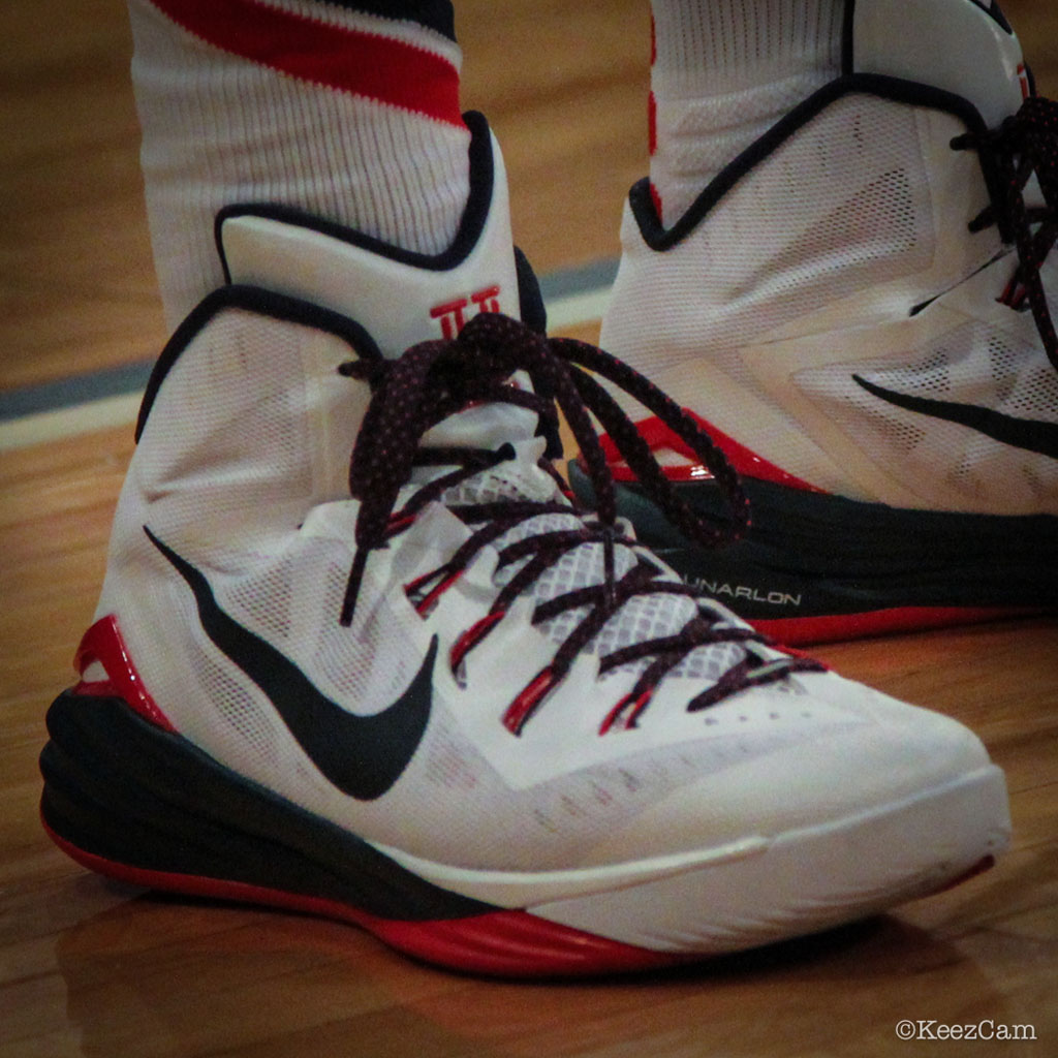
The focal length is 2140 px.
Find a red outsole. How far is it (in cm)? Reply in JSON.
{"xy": [421, 939], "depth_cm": 59.1}
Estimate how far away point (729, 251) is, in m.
0.80
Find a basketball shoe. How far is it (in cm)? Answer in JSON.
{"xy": [464, 644], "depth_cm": 60.0}
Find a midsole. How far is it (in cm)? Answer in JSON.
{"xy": [685, 863], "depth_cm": 56.2}
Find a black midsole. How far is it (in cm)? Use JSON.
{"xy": [209, 818], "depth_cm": 63.5}
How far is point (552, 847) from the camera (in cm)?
57.5
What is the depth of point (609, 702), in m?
0.58
